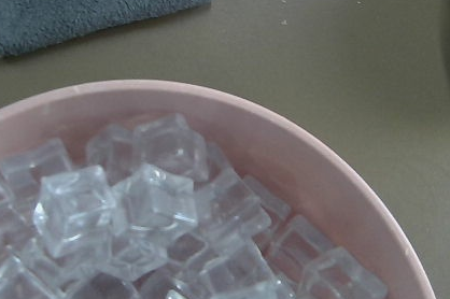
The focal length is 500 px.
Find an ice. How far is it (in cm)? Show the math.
Position in the image: (72, 218)
Opposite edges: (34, 222), (114, 197)
Size in the image = √((114 − 34)² + (222 − 197)²) = 84 px
True size ≈ 3.0 cm
Distance = focal length × true size ÷ size in the image = 500 × 3.0 ÷ 84 = 17.9 cm
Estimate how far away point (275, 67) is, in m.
0.278
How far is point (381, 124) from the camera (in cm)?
27.8
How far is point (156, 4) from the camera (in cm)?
26.5
